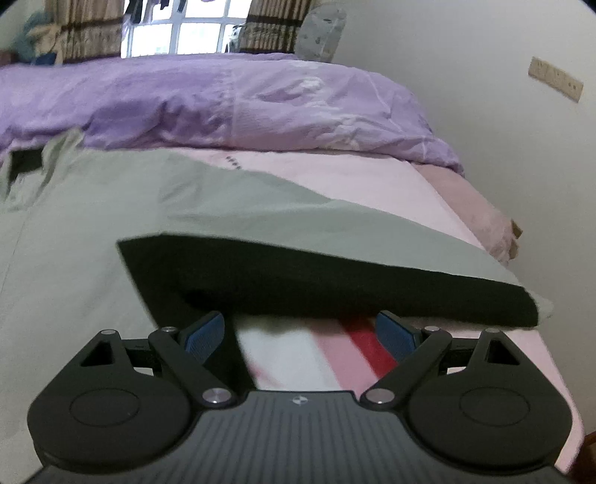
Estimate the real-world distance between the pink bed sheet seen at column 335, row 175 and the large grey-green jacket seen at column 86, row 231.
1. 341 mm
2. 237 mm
1. 341 mm
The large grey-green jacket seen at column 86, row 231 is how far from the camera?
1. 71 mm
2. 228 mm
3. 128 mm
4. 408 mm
2. 228 mm
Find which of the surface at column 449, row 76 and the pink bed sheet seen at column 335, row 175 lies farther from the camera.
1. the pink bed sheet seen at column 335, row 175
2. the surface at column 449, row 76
2. the surface at column 449, row 76
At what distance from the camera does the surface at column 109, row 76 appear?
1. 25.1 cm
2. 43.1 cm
2. 43.1 cm
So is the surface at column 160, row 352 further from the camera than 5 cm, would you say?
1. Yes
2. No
1. Yes
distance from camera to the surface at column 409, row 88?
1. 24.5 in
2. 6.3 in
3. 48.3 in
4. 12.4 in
3. 48.3 in
